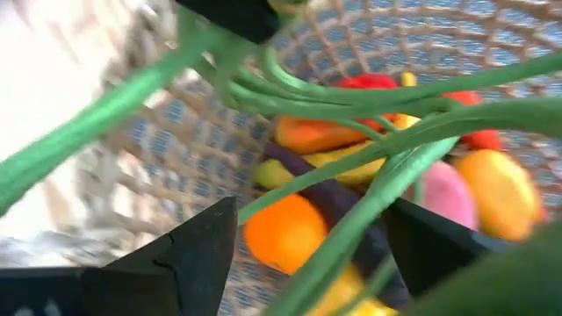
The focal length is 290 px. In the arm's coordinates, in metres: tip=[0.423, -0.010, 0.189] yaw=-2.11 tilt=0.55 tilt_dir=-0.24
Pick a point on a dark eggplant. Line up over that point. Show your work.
Dark eggplant: pixel (338, 206)
Spot straight below the gripper: (326, 205)
Offset right in the picture: about 0.009 m
Offset up in the picture: about 0.000 m
Picture right, in the arm's axes = (cos(yaw), sin(yaw)) = (cos(-2.11), sin(-2.11)) = (-0.513, -0.858)
Picture up, in the arm's axes = (-sin(yaw), cos(yaw)) = (0.858, -0.513)
Move = offset right * picture right + offset up * picture up = 0.009 * (-0.513, -0.858) + 0.000 * (0.858, -0.513) = (-0.005, -0.008) m
New position = tip + move = (0.423, -0.010) + (-0.005, -0.008) = (0.418, -0.018) m
Distance to move = sqrt((-0.005)^2 + (-0.008)^2) = 0.009 m
Already lined up (within 0.02 m)? 0.009 < 0.02, so yes
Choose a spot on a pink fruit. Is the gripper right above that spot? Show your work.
Pink fruit: pixel (443, 197)
Spot straight below the gripper: (326, 205)
Offset right in the picture: about 0.086 m
Offset up in the picture: about 0.006 m
Picture right, in the arm's axes = (cos(yaw), sin(yaw)) = (cos(-2.11), sin(-2.11)) = (-0.513, -0.858)
Picture up, in the arm's axes = (-sin(yaw), cos(yaw)) = (0.858, -0.513)
Move = offset right * picture right + offset up * picture up = 0.086 * (-0.513, -0.858) + 0.006 * (0.858, -0.513) = (-0.039, -0.077) m
New position = tip + move = (0.423, -0.010) + (-0.039, -0.077) = (0.384, -0.087) m
Distance to move = sqrt((-0.039)^2 + (-0.077)^2) = 0.086 m
Lined up (within 0.02 m)? 0.086 >= 0.02, so no
